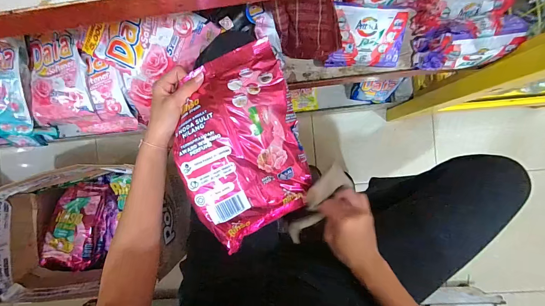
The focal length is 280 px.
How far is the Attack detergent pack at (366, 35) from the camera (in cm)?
53.0
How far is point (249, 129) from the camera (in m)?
0.37
